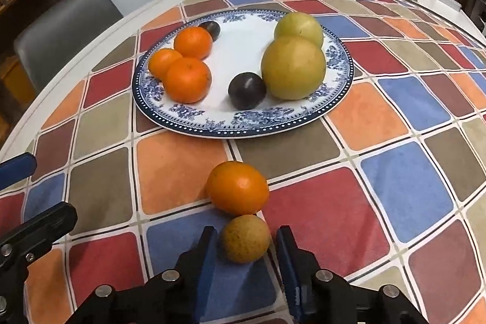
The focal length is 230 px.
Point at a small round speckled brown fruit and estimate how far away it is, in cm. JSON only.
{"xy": [246, 236], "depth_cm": 11.1}
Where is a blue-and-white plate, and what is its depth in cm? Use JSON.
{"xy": [242, 43], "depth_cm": 22.7}
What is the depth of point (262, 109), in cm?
17.0
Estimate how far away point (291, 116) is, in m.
0.159
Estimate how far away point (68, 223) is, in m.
0.097
